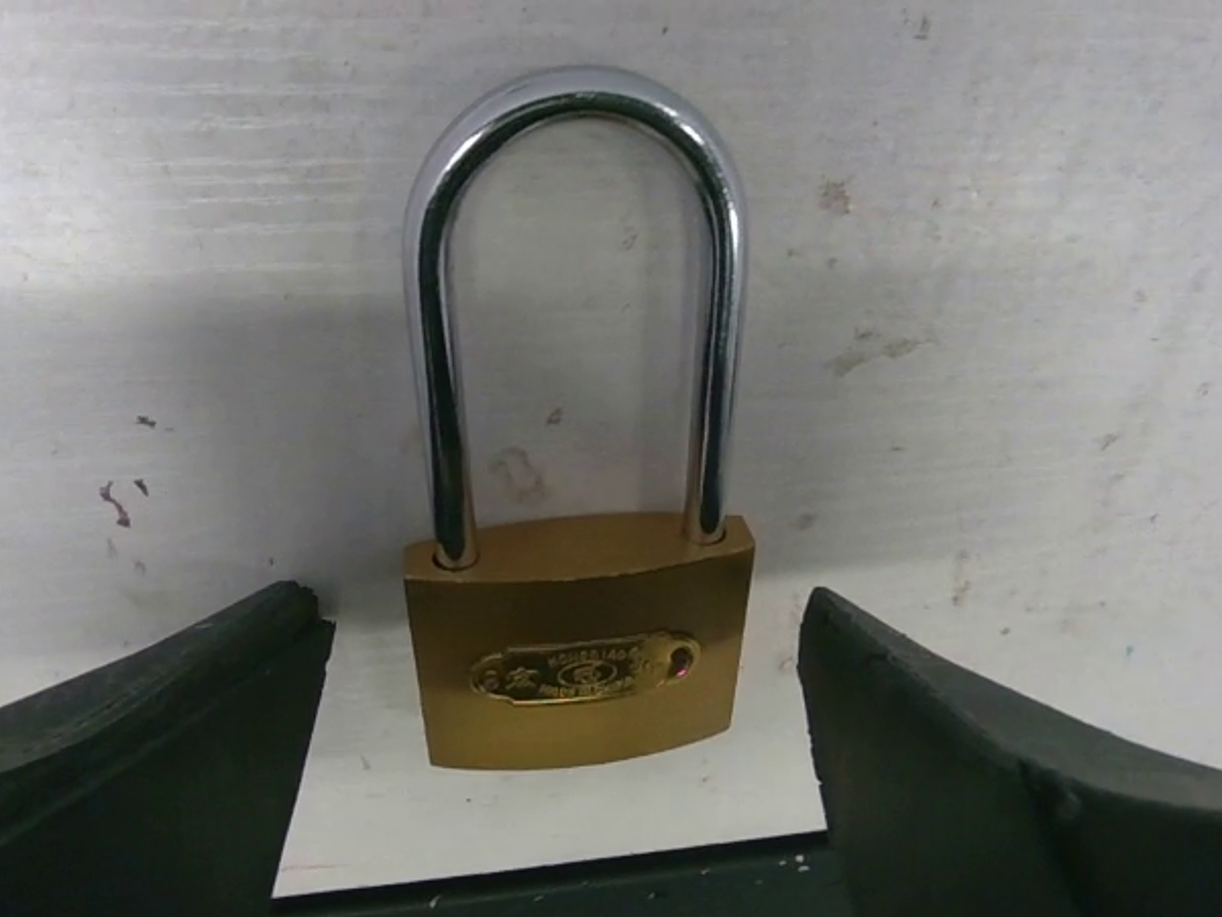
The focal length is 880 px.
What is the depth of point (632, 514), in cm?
15.1
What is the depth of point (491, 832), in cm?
19.6
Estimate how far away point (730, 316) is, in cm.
13.0
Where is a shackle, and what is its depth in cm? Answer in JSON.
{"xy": [567, 92], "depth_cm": 11.0}
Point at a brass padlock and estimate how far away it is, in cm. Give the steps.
Position in the image: (579, 610)
Edges: (422, 417), (730, 417)
Size in pixels = 730 − 422 = 308 px
Real size ≈ 4.8 cm
Distance from the camera = focal length × real size ÷ size in pixels = 880 × 4.8 ÷ 308 = 13.7 cm
